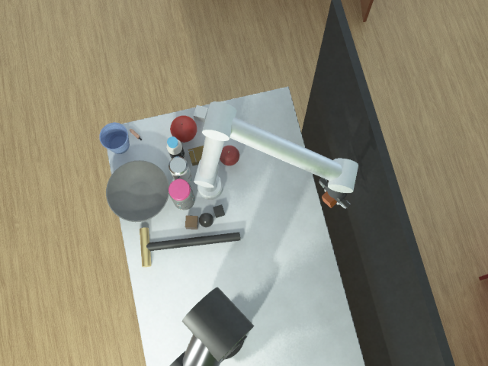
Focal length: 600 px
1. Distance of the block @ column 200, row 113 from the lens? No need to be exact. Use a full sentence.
In this image, the depth of the block @ column 200, row 113 is roughly 6ft.
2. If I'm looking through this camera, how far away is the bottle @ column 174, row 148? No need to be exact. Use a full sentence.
Looking through the camera, the bottle @ column 174, row 148 is about 6ft away.
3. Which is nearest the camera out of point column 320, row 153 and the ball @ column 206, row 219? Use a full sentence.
Between point column 320, row 153 and the ball @ column 206, row 219, the one that comes first in depth is the ball @ column 206, row 219.
